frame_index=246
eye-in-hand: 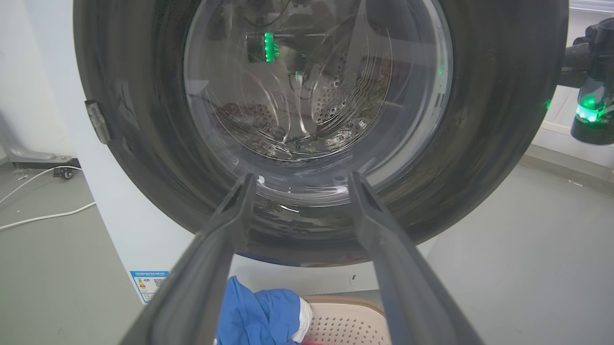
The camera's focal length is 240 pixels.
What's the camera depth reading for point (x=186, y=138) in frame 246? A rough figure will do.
31 cm
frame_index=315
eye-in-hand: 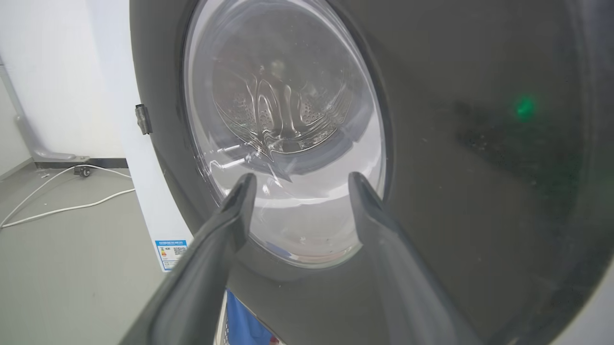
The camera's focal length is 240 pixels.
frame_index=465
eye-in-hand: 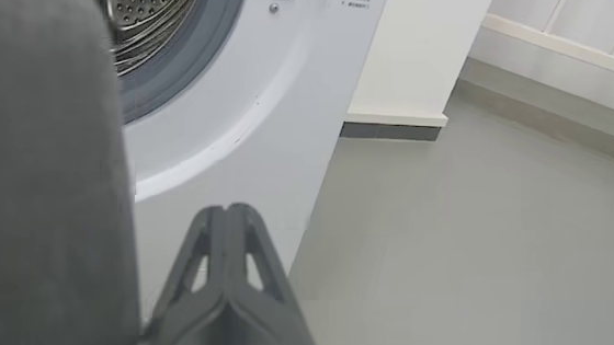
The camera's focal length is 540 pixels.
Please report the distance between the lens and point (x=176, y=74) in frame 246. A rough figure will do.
28 cm
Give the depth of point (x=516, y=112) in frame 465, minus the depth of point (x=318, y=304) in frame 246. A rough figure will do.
137 cm
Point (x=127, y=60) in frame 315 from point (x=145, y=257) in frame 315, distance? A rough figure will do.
57 cm
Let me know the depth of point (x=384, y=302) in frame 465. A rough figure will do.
90 cm
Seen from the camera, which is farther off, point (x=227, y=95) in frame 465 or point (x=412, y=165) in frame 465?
point (x=412, y=165) in frame 465
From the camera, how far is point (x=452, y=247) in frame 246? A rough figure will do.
76 cm
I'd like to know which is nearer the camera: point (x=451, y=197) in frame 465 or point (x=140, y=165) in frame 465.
point (x=140, y=165) in frame 465
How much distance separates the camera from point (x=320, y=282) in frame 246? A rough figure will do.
52 cm
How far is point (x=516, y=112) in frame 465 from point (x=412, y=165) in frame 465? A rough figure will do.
65 cm
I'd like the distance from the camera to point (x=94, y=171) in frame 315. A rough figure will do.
103 cm
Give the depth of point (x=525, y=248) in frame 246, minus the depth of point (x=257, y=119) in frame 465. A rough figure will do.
24 cm
